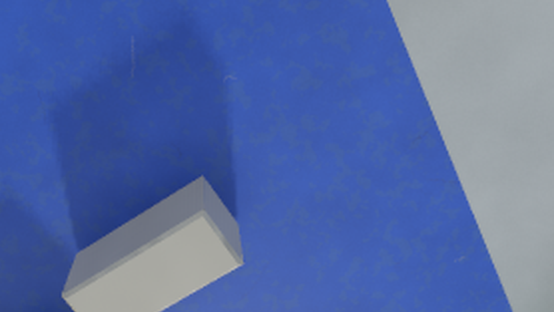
(1) Distance from the block seen at (154, 261) to the point at (431, 39)?
Solution: 11.9 cm.
(2) Tell me: the block seen at (154, 261) or the point at (320, 265), which is nearer the camera?
Solution: The block seen at (154, 261).
(3) The point at (431, 39) — depth?
Solution: 22.5 cm.
(4) Work out how far the point at (477, 301) is from the camera's viewpoint.
Solution: 26.1 cm.
(5) Give me the range from the camera to the point at (14, 112).
Solution: 21.3 cm.
(6) I'd like the distance from the camera to the point at (76, 74).
Solution: 21.1 cm.
(7) Next, the distance between the point at (142, 56) and the point at (28, 265).
Solution: 9.5 cm.
(8) how far apart the point at (76, 74) and the point at (14, 112)
Solution: 2.7 cm.
